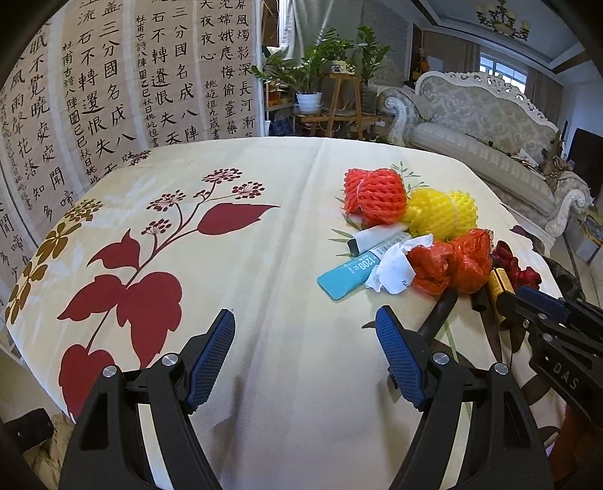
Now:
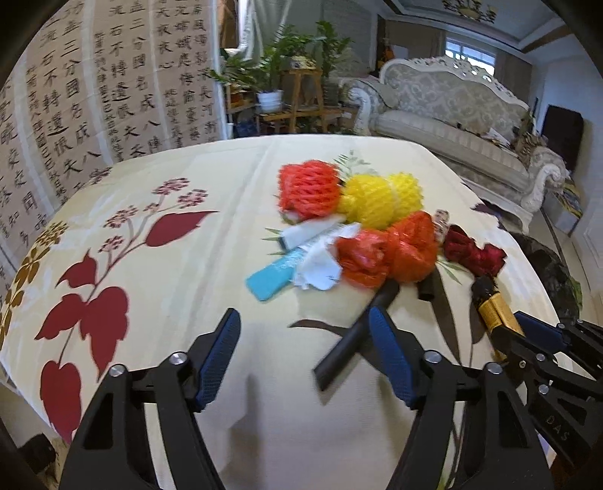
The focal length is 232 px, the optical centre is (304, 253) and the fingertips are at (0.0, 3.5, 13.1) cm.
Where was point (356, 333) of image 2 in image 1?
[425, 336]
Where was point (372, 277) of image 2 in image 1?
[437, 286]
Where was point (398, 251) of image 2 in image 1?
[462, 264]
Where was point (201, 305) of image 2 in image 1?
[269, 299]
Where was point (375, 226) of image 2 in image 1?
[439, 239]
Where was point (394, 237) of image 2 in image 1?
[457, 250]
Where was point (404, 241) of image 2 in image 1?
[466, 255]
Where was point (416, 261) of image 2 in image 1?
[477, 274]
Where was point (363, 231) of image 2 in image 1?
[434, 242]
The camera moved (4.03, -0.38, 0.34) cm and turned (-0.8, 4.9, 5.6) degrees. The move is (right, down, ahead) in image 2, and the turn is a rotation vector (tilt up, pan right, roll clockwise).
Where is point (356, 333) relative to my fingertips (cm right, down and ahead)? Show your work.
In image 1: (425, 336)
Lens distortion: too large to triangulate
Depth by eye ≈ 13.4 cm
Right of the camera ≈ 3.2 cm
Down from the camera ≈ 4.9 cm
From the fingertips = (right, down, depth) − fingertips = (3.2, 4.9, 13.4) − (0.0, 3.5, 13.1) = (3.2, 1.4, 0.3) cm
Would the fingertips close on that exact spot? maybe
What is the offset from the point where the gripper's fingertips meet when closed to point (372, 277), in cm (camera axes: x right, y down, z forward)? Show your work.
In image 1: (437, 286)
Lens distortion: too large to triangulate
Depth by eye ≈ 16.0 cm
Right of the camera ≈ 4.9 cm
Down from the camera ≈ 1.7 cm
From the fingertips = (right, down, depth) − fingertips = (4.9, 1.7, 16.0) − (0.0, 3.5, 13.1) = (4.9, -1.8, 2.9) cm
Would the fingertips close on that exact spot? no
